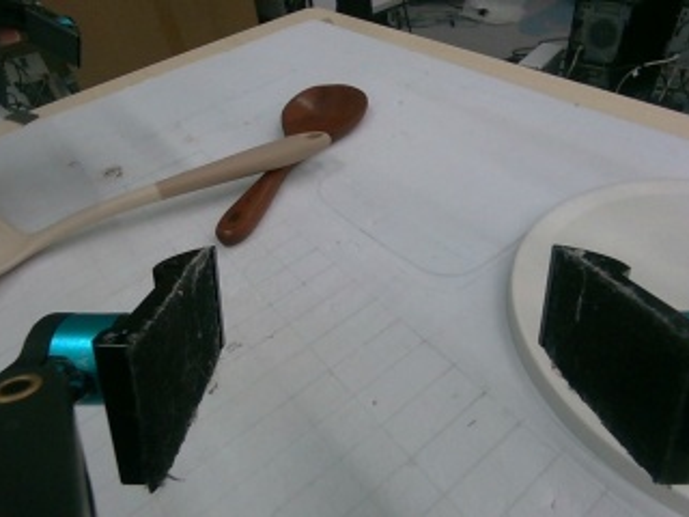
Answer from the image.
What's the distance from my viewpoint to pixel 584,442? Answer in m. 0.198 m
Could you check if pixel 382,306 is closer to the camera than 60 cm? Yep
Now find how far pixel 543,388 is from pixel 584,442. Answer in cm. 2.6 cm
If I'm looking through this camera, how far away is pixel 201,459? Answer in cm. 21.1 cm
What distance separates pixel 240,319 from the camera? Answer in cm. 26.7 cm
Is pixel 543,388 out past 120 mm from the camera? Yep
